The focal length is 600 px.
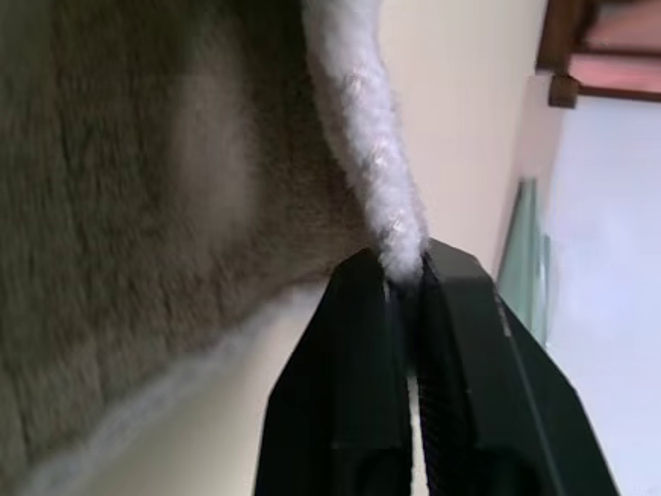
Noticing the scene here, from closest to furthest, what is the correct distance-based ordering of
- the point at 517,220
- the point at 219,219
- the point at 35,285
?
1. the point at 35,285
2. the point at 219,219
3. the point at 517,220

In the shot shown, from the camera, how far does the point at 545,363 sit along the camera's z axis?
0.068 meters

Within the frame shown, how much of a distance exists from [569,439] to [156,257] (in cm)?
5.3

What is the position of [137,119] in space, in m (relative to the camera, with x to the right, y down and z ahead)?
(-0.024, -0.016, 0.074)

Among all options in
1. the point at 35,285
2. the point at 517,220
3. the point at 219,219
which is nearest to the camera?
the point at 35,285

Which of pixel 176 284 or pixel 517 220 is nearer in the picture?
pixel 176 284

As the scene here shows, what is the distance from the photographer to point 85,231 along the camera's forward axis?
68 mm

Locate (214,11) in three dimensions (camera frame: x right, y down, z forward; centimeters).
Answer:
(-1.6, -3.3, 8.2)

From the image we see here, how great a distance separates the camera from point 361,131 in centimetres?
7.5

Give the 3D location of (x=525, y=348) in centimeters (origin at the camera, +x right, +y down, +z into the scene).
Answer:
(2.2, 1.1, 6.9)

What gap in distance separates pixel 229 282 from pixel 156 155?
0.074 ft

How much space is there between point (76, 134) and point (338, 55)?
3.2 cm

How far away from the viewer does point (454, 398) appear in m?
0.064

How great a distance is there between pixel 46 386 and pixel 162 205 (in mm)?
26

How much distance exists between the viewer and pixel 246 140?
0.303ft

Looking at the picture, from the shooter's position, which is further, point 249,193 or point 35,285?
point 249,193

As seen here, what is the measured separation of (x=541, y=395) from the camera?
0.064 meters

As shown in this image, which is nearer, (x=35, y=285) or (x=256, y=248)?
(x=35, y=285)

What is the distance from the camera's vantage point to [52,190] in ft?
0.213

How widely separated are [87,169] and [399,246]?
3.9 cm

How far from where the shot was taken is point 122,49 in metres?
0.071

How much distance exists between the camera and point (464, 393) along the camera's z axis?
2.47 inches
